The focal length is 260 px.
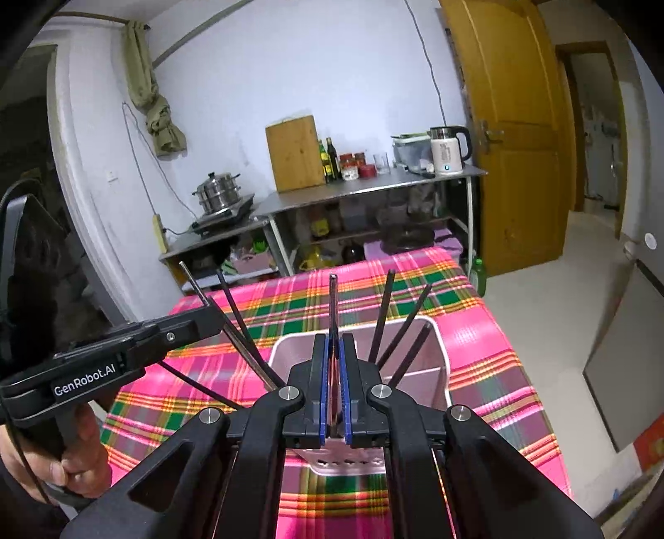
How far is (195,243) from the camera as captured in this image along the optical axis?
4.102 ft

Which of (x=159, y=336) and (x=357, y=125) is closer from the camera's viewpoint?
(x=159, y=336)

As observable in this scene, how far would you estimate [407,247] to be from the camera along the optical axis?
129.7 centimetres

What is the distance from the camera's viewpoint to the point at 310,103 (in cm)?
127.8

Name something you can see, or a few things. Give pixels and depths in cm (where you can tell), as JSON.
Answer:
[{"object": "white plastic utensil holder", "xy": [435, 335], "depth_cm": 20.0}, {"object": "similar slim utensil", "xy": [333, 302]}, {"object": "pink plaid tablecloth", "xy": [490, 344], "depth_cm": 30.9}, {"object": "steel counter", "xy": [365, 189], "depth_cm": 113.2}]

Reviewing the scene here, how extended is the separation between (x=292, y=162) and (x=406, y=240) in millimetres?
813

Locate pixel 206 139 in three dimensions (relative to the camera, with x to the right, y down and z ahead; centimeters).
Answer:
(-82.9, -92.6, 137.2)

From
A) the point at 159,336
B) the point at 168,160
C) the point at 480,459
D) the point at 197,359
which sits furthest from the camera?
the point at 168,160

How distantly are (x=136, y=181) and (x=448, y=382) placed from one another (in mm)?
1646

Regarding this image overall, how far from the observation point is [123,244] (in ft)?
3.285

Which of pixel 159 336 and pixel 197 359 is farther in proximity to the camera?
pixel 197 359

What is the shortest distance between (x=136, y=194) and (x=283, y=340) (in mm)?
1464

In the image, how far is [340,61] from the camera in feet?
3.679

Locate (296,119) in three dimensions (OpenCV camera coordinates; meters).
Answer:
(-0.201, -0.943, 1.293)

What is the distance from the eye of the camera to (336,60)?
1.117 meters

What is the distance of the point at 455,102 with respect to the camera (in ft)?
3.926

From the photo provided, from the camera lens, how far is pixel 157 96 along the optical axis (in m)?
1.069

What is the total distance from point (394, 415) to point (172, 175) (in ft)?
6.305
